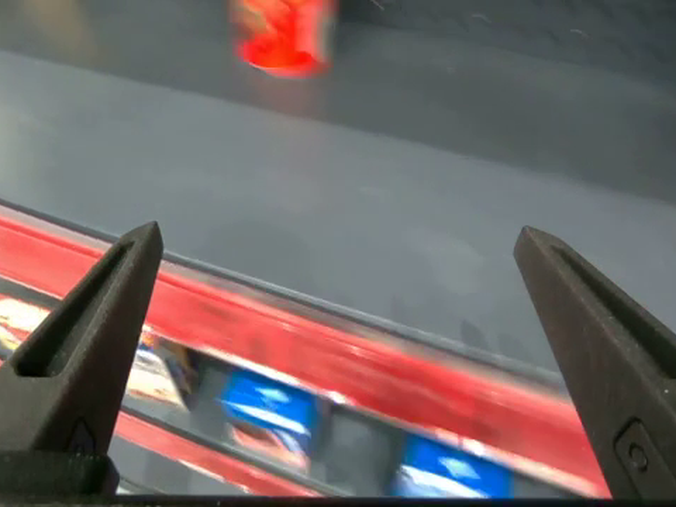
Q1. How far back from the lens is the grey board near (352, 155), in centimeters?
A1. around 31 cm

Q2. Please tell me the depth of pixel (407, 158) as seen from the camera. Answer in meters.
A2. around 0.31 m

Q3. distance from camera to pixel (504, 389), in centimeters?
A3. around 22 cm

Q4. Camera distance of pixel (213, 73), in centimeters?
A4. around 35 cm

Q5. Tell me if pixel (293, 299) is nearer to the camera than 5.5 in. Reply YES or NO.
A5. NO

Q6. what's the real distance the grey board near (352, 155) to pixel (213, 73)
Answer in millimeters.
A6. around 132 mm

